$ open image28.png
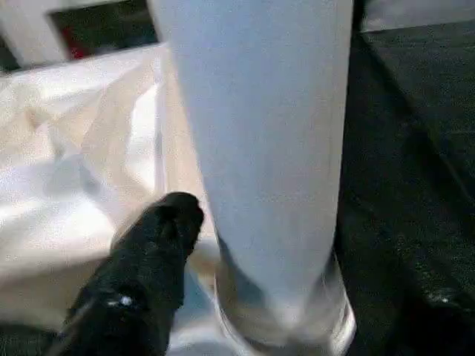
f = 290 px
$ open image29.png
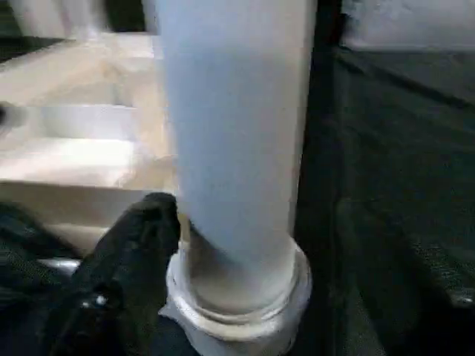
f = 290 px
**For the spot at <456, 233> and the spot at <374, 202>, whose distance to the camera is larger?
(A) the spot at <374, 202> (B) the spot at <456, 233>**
A

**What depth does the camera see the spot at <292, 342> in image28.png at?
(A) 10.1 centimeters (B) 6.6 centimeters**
A

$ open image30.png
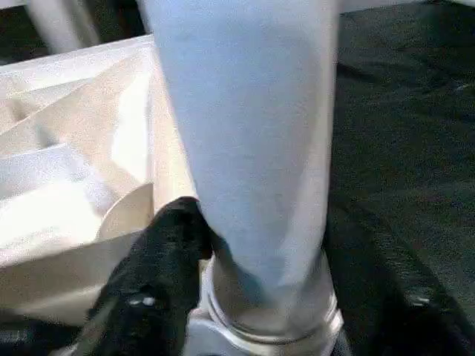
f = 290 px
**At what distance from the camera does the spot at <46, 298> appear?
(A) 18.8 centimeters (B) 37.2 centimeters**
A

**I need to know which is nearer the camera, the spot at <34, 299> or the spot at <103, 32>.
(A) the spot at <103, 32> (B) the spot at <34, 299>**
B

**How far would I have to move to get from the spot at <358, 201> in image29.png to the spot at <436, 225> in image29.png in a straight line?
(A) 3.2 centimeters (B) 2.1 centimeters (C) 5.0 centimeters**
C

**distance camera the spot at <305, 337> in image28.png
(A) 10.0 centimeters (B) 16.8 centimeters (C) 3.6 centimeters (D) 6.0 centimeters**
A

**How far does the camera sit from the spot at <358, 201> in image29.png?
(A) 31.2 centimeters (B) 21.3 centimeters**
B

